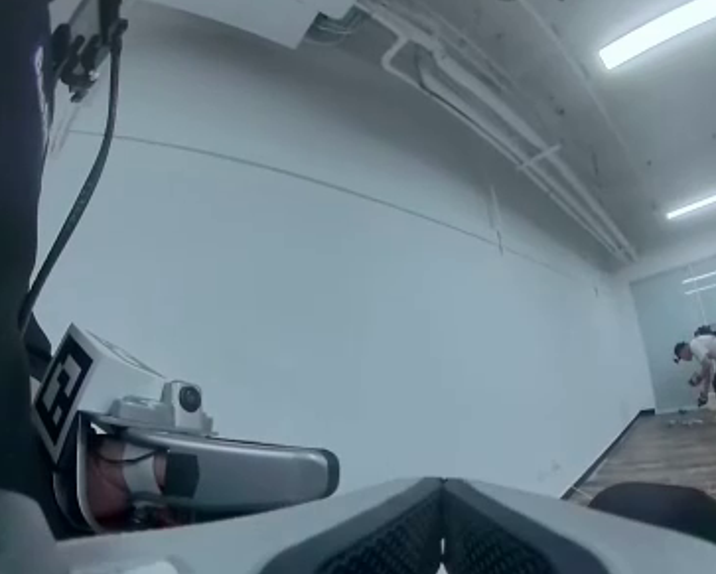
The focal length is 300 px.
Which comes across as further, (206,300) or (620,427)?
(620,427)

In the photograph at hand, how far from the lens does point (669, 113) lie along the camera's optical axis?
77.71 inches

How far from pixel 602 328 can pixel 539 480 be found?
8.130 feet

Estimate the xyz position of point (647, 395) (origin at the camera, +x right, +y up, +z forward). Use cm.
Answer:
(437.9, -159.2, 295.6)

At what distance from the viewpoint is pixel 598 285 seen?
3.26 meters

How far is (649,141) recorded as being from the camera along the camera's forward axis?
2.42m

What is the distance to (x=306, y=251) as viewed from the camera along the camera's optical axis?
1.30 metres

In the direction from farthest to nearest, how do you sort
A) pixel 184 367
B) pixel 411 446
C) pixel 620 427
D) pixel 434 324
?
pixel 620 427, pixel 434 324, pixel 411 446, pixel 184 367

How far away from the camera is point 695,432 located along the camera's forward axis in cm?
166.3

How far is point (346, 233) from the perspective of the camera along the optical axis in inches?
56.24

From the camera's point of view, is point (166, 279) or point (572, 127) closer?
point (166, 279)

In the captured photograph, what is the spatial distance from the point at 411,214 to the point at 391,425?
114.9 centimetres

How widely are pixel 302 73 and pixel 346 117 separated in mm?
369

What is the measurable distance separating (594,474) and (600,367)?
4.137 ft

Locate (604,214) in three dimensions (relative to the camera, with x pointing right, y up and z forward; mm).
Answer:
(2594, 906, 2506)

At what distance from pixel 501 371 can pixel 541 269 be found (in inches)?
50.09

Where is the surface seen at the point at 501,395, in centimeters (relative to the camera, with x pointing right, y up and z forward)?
(86.0, -66.2, 158.1)

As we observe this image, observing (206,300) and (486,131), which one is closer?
(206,300)

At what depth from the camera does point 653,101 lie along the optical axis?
1950mm

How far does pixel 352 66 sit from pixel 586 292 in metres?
3.35

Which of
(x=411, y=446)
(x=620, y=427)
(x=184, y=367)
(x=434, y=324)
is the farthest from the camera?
(x=620, y=427)

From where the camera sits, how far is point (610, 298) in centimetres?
341.1

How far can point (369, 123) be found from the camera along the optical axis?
1784mm
